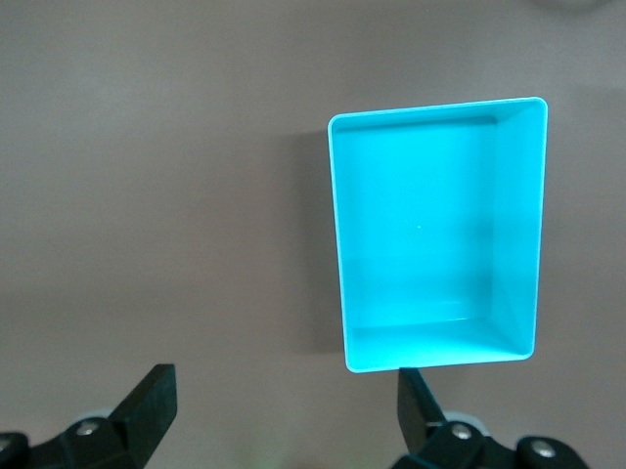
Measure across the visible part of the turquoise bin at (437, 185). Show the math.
Real size ≈ 25.9 cm
Edge pixels: (337, 243), (540, 227)
Size in the image = √((540 - 337)² + (243 - 227)²) = 204 px
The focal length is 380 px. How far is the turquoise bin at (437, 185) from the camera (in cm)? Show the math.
Distance = focal length × real size / size in the image = 380 × 25.9 / 204 = 48.2 cm
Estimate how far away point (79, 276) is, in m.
0.568
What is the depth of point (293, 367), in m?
0.602
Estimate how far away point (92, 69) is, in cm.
50.0
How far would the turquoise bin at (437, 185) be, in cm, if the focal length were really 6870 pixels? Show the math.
Distance = focal length × real size / size in the image = 6870 × 25.9 / 204 = 872.2 cm
